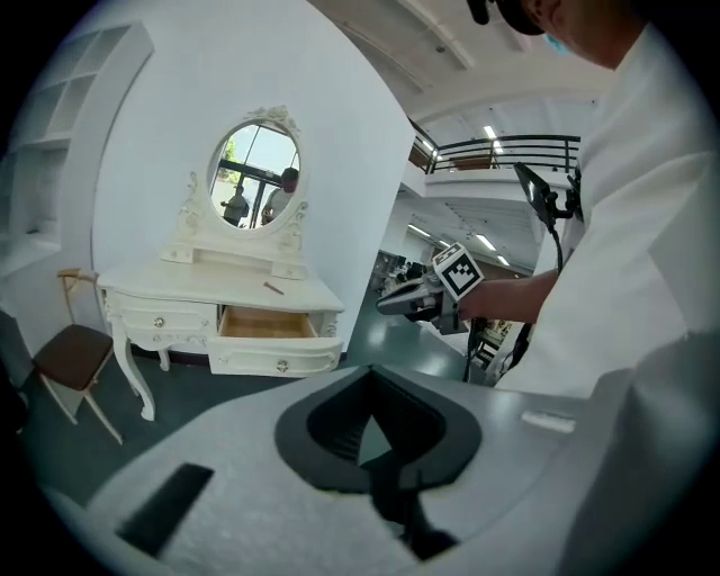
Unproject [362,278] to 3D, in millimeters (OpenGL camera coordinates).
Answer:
(4, 73, -1304)

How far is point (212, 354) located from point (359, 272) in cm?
103.4

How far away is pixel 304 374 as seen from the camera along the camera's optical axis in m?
0.488

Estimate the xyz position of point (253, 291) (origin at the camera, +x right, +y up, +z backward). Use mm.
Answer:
(-432, -16, -610)

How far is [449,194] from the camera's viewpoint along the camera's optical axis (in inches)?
101.69

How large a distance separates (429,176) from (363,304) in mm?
2849

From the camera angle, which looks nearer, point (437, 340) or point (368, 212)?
point (368, 212)

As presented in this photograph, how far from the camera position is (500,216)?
100.99 inches

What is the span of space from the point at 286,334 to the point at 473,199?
323.5 centimetres

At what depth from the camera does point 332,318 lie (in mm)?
762

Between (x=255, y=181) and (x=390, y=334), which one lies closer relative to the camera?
(x=255, y=181)

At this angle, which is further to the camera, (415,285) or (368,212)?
(368,212)

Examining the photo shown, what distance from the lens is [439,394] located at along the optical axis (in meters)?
0.070

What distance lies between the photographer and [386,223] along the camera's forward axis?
1.236 m

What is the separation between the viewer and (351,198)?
3.342 ft

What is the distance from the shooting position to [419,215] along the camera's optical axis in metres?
4.385

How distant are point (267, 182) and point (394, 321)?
269.9 cm
